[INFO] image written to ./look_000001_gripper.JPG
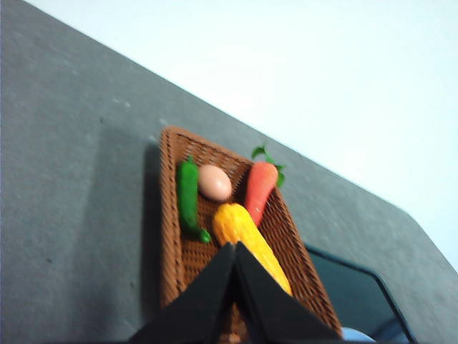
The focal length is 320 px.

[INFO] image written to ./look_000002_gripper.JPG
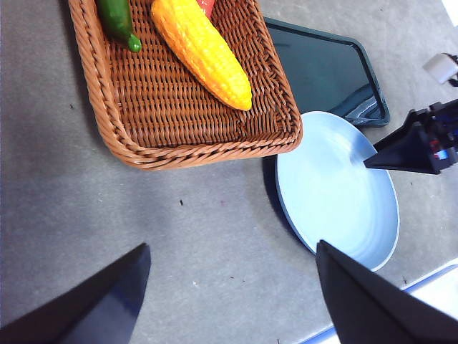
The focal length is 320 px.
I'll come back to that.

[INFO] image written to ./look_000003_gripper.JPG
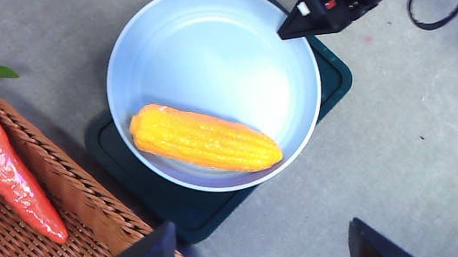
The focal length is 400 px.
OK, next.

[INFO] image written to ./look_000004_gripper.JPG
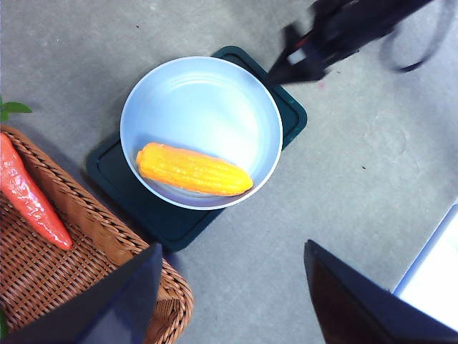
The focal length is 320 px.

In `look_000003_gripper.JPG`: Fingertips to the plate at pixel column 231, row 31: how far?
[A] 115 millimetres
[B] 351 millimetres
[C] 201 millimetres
[B]
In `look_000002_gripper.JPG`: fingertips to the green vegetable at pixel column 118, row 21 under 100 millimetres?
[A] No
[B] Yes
[A]
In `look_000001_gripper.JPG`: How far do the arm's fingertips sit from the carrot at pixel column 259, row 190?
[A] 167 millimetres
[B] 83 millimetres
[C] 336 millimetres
[C]
